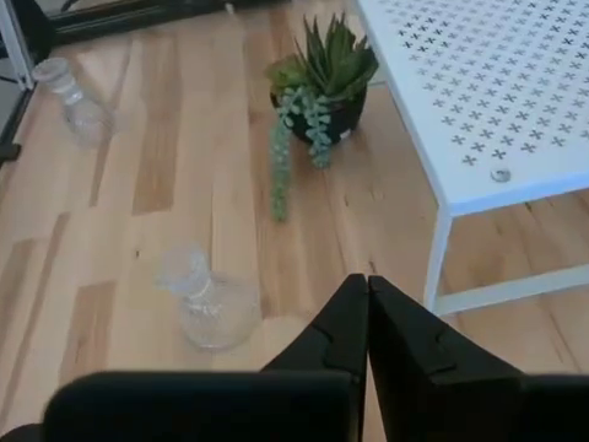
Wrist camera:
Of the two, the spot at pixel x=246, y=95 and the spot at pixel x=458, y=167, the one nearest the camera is the spot at pixel x=458, y=167.
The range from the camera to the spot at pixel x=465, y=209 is 8 in.
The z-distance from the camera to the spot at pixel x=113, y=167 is 19 in.
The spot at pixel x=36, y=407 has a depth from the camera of 13 in.
